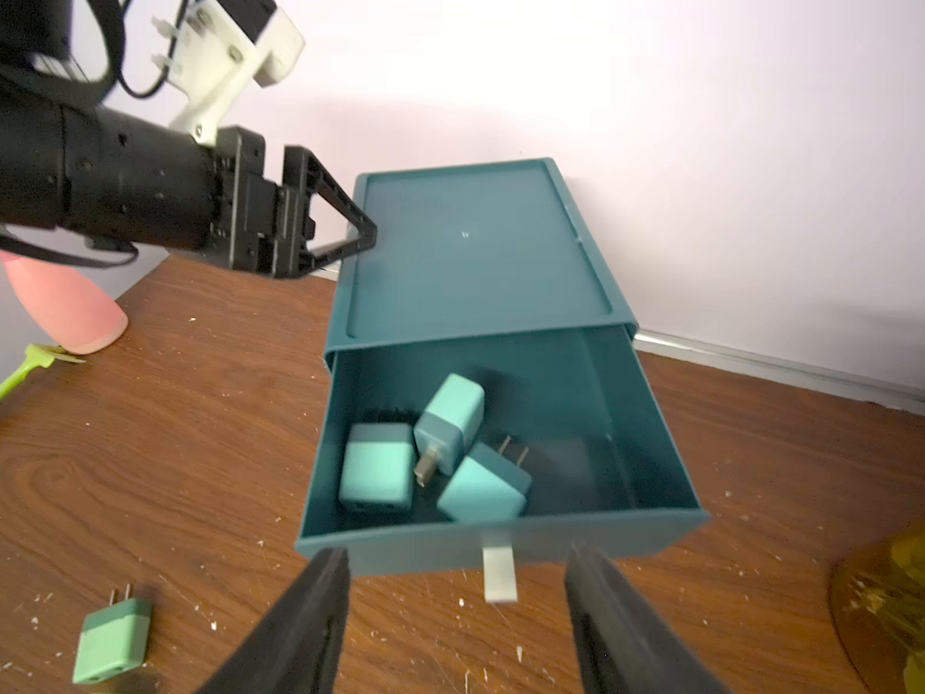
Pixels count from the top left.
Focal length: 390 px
How far is the stored green plug at column 117, row 627 displaced vertically from the end effector's aim, in the end effector frame?
1: down by 25.5 centimeters
2: up by 25.5 centimeters

1

What's the approach-axis offset to the stored green plug at column 117, row 627 from the fingertips?
1: 18.4 centimeters
2: 13.0 centimeters

2

How much left-right adjustment before the fingers are lined up with the stored green plug at column 117, row 627?
1: right by 27.2 centimeters
2: left by 27.2 centimeters

2

